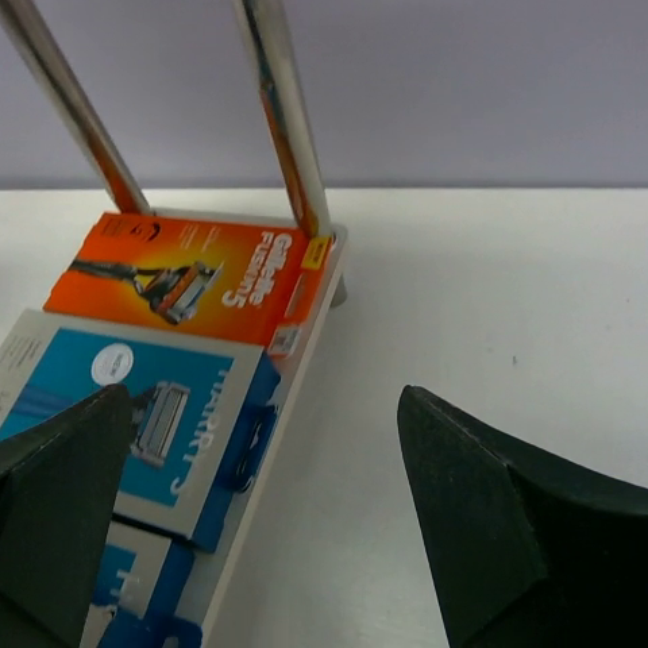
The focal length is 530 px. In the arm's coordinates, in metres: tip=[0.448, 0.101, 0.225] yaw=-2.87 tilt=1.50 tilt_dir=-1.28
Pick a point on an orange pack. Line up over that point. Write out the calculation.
Orange pack: at (238, 282)
Spot straight below the gripper: (354, 560)
Gap right in the image ≈ -0.051 m
Gap up in the image ≈ 0.157 m
Image right, in the arm's axes = (cos(yaw), sin(yaw)) = (cos(-2.87), sin(-2.87)) = (-0.963, -0.268)
Image up, in the arm's axes = (-sin(yaw), cos(yaw)) = (0.268, -0.963)
Move = gap right · image right + gap up · image up = -0.051 · (-0.963, -0.268) + 0.157 · (0.268, -0.963) = (0.091, -0.138) m
New position = tip + move = (0.448, 0.101) + (0.091, -0.138) = (0.539, -0.037) m
Length of the move = √(0.091² + (-0.138)²) = 0.165 m
Lined up before the move (within 0.02 m)? 0.165 ≥ 0.02, so no
